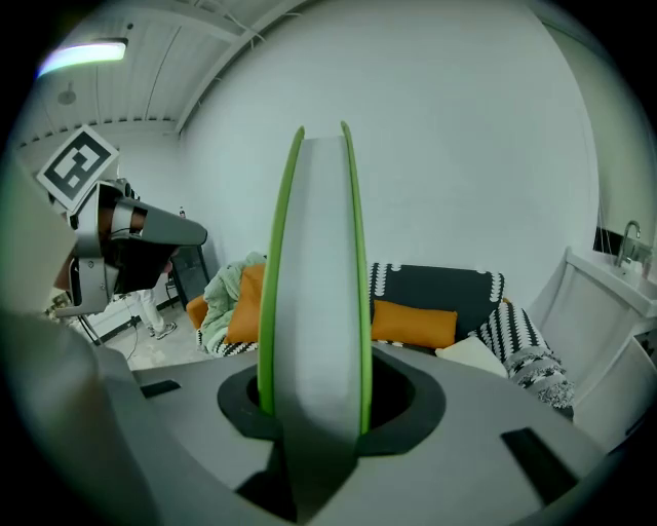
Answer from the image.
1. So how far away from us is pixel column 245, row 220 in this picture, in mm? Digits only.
1154
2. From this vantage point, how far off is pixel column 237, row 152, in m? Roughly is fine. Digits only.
0.99
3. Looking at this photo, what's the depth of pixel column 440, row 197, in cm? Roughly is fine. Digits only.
55
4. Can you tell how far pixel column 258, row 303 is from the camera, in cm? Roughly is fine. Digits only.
66
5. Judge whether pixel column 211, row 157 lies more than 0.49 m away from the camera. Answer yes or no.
Yes.
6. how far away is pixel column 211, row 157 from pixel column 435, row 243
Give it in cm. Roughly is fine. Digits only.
204
